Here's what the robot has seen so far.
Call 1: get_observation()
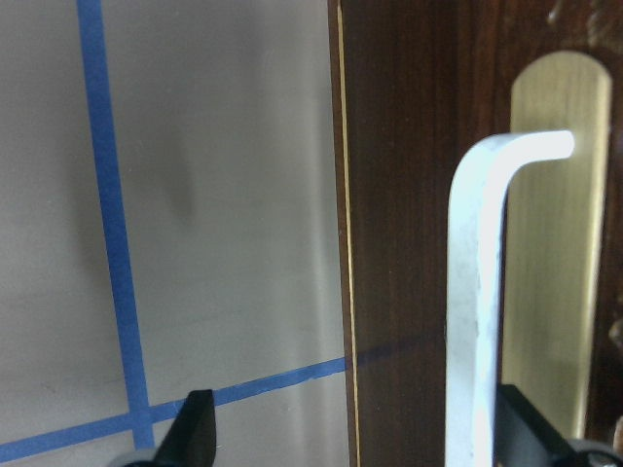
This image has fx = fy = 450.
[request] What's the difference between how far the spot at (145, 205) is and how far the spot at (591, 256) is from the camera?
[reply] Around 108 mm.
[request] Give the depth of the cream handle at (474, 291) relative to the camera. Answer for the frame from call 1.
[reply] Around 119 mm.
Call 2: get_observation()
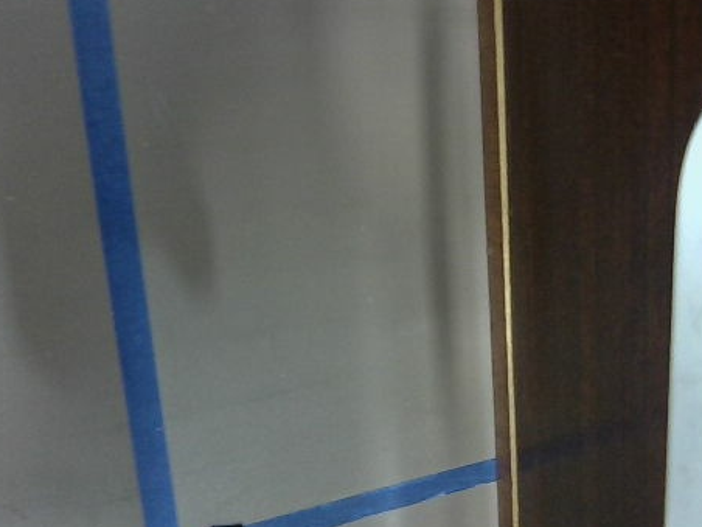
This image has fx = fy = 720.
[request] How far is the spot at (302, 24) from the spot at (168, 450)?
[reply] Around 139 mm.
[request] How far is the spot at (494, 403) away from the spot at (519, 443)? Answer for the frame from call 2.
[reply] Around 18 mm.
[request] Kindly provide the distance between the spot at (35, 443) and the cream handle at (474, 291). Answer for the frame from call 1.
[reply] Around 227 mm.
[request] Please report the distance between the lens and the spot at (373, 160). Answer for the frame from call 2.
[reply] Around 240 mm.
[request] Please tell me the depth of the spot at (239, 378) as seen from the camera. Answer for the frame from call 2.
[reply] Around 236 mm.
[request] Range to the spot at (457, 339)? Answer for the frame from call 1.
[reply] Around 127 mm.
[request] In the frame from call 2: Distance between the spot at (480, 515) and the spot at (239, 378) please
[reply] Around 115 mm.
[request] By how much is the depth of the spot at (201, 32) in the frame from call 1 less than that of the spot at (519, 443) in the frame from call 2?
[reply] 35 mm.
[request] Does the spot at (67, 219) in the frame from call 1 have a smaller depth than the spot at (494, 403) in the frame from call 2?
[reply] Yes.
